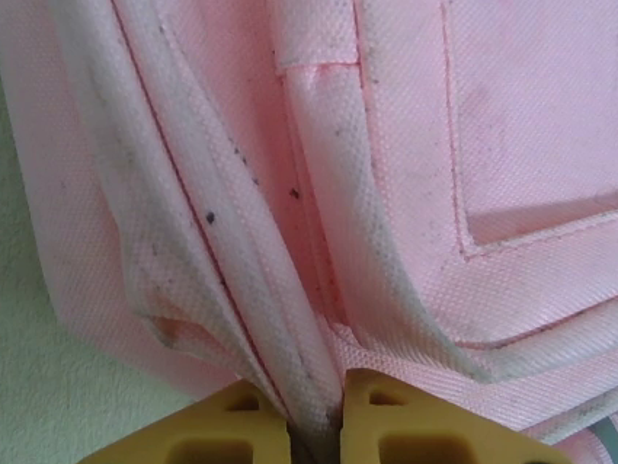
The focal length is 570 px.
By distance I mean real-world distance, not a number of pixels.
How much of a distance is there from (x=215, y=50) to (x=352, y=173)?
0.98 inches

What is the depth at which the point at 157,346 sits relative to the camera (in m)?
0.10

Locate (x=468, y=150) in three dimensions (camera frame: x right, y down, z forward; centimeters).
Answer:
(2.6, -1.3, 9.2)

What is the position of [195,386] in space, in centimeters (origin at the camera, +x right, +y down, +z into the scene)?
(-2.1, 2.9, 11.0)

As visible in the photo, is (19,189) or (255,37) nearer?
(255,37)

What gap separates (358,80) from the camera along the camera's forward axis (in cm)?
7.4

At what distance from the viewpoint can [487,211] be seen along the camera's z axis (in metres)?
0.09

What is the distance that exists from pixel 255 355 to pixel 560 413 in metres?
0.07

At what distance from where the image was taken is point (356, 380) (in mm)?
89

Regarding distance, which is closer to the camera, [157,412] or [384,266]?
[384,266]

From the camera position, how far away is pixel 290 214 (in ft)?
0.27

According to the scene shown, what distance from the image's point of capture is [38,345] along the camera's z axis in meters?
0.12

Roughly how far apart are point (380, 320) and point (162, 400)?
76 mm

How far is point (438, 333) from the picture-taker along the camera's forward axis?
0.08 m

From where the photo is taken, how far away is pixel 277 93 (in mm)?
79

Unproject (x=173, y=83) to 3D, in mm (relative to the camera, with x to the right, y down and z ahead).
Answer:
(-17, -18, 69)

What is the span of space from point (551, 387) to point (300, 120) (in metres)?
0.07

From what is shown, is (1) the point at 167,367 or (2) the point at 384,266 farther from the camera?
(1) the point at 167,367

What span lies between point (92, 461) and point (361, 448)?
0.104 feet

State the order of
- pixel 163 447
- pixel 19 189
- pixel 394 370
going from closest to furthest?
pixel 163 447
pixel 394 370
pixel 19 189

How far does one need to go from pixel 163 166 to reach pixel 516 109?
64mm

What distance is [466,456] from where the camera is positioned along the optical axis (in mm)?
69

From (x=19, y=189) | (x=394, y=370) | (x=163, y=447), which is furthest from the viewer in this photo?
(x=19, y=189)
